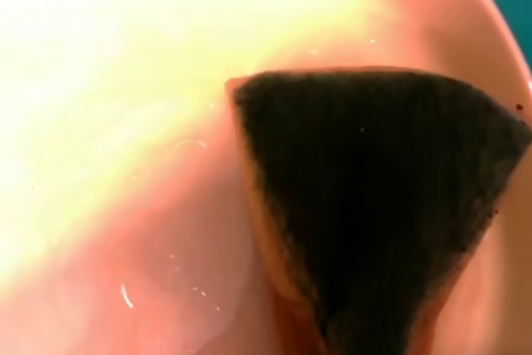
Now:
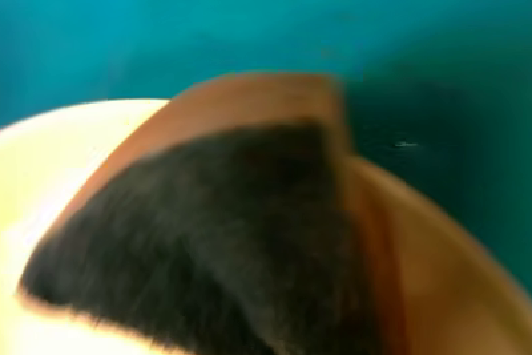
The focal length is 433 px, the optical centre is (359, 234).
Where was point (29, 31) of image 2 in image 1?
out of view
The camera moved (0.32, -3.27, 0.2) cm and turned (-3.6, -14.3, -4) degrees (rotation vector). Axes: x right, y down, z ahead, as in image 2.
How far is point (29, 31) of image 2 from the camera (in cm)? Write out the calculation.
Match in image 1: out of view, so can't triangulate
Depth by eye ≈ 10.8 cm
